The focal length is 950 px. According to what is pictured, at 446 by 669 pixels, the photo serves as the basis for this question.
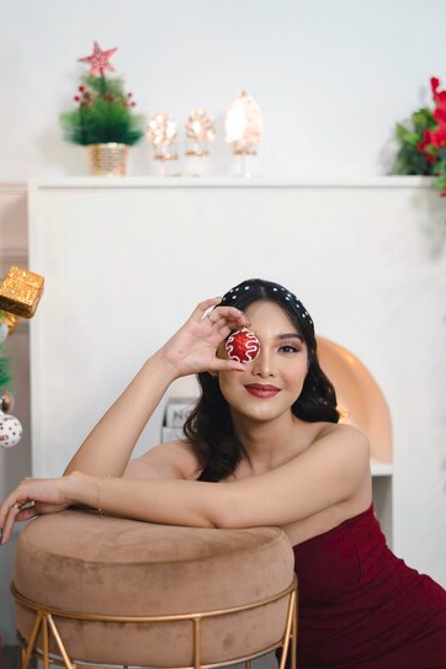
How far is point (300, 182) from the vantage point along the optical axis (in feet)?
9.03

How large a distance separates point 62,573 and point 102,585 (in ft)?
0.21

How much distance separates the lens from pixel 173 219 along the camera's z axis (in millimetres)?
2747

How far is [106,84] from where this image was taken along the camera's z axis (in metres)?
2.88

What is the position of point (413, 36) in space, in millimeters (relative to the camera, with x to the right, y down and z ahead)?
(629, -986, 3108)

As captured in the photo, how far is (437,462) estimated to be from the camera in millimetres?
2857

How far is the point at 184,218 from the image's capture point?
2750mm

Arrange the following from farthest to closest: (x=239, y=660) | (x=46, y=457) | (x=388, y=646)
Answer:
(x=46, y=457) > (x=388, y=646) > (x=239, y=660)

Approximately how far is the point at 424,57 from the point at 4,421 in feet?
6.47

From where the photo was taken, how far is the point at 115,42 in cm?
302

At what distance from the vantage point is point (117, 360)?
109 inches

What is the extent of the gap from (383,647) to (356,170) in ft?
5.89

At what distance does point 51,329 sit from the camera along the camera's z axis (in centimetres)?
274

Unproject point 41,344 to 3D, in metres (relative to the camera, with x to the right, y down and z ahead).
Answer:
(-0.52, 0.03, 2.73)

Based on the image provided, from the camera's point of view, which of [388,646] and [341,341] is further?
[341,341]

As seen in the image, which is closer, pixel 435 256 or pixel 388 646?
pixel 388 646

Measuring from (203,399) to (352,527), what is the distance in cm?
42

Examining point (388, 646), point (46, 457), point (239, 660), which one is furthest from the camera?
point (46, 457)

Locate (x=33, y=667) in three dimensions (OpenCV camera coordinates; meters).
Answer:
(-0.56, 0.98, 2.82)

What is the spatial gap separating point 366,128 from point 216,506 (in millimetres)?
1967

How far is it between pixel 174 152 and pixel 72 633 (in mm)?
2034

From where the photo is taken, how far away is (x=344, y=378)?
2971 mm
